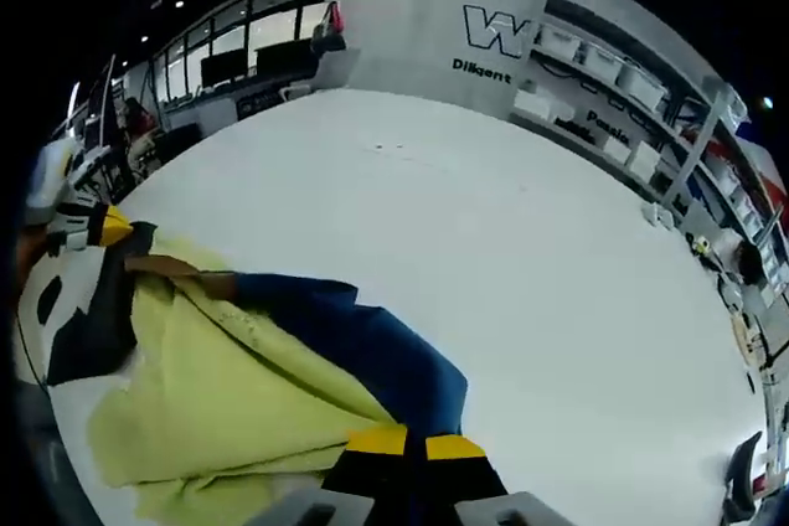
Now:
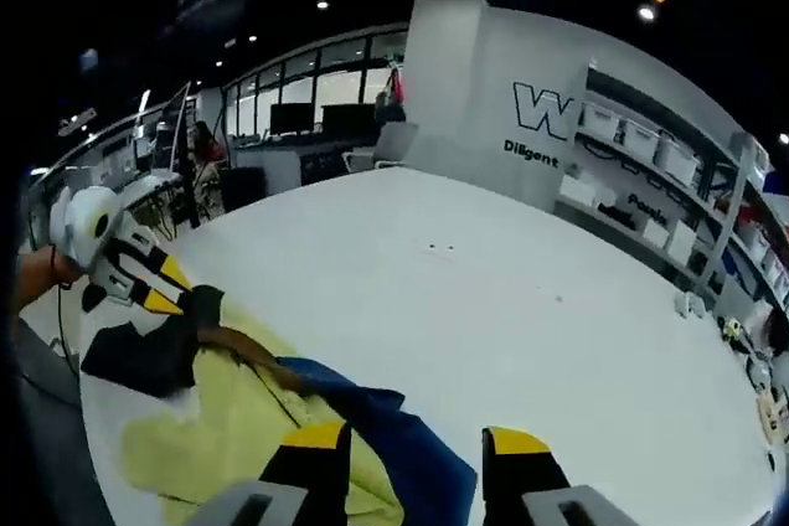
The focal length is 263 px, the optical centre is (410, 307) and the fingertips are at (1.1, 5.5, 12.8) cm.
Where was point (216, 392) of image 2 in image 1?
[153, 336]
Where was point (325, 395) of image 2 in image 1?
[264, 299]
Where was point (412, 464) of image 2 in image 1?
[390, 367]
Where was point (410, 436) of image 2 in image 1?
[375, 330]
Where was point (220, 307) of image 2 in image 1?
[152, 238]
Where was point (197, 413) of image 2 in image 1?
[140, 371]
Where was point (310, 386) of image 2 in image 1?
[245, 291]
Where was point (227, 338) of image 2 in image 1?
[156, 264]
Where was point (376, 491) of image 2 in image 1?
[359, 411]
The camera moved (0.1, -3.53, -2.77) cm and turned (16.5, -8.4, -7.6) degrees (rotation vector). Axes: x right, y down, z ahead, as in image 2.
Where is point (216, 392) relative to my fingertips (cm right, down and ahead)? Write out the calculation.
In image 1: (153, 336)
Lens distortion: too large to triangulate
Depth by eye ≈ 17.3 cm
Right of the camera ≈ -16.9 cm
Down from the camera ≈ 7.4 cm
Offset = (right, down, depth) - fingertips = (-16.9, 7.4, 17.3) - (1.1, 5.5, 12.8) = (-18.0, 1.9, 4.5) cm
Between the fingers? no
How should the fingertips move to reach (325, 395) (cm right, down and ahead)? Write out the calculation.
In image 1: (264, 299)
Lens distortion: too large to triangulate
Depth by eye ≈ 18.1 cm
Right of the camera ≈ -6.4 cm
Down from the camera ≈ 6.5 cm
Offset = (right, down, depth) - fingertips = (-6.4, 6.5, 18.1) - (1.1, 5.5, 12.8) = (-7.5, 1.0, 5.3) cm
Between the fingers? no
